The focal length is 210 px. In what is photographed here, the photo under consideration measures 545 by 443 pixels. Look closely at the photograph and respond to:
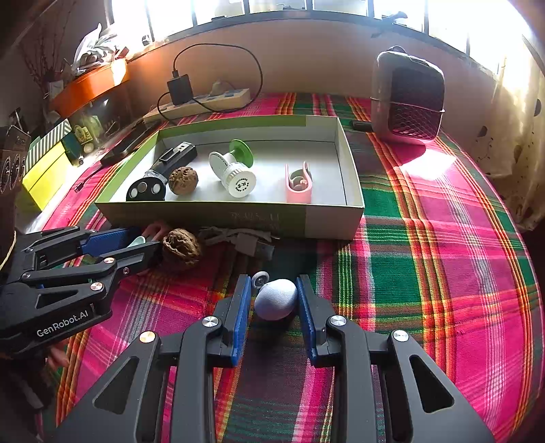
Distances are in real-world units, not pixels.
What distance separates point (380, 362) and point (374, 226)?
0.371 feet

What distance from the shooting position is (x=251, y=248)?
14.0 centimetres

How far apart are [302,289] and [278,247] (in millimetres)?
49

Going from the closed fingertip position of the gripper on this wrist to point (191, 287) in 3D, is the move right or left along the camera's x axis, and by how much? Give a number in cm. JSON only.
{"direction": "left", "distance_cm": 5.6}

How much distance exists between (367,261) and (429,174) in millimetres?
163

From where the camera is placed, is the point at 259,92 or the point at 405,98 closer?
the point at 405,98

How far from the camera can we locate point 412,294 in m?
0.114

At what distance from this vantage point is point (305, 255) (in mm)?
143

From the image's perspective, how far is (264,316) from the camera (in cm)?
10.5

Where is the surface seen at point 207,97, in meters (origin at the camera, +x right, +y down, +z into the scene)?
(-0.138, -0.287, 0.378)

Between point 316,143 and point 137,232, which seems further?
point 316,143

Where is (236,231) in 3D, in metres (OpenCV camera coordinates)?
(-0.024, 0.002, 0.145)

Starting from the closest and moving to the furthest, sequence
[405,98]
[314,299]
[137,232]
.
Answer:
[314,299], [137,232], [405,98]

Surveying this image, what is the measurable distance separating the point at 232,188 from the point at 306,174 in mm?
63

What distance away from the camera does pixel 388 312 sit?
110mm

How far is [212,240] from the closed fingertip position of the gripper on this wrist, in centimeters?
5.6

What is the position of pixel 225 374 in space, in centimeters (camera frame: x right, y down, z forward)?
(-2.6, 8.3, 9.7)

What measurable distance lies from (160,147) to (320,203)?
9.16 inches

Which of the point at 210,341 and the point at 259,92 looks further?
the point at 259,92

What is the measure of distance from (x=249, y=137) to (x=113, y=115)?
0.490 m

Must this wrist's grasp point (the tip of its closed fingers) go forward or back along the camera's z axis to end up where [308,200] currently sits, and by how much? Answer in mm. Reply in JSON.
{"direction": "forward", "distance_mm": 36}

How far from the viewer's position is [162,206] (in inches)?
5.61

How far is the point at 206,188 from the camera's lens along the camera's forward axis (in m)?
0.198

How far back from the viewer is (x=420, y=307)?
107mm

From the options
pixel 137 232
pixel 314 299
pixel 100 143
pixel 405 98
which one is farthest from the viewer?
pixel 100 143

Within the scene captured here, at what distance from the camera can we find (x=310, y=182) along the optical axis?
163 mm

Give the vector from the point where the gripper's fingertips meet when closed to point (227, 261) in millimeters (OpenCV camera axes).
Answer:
(-32, -13, 16)
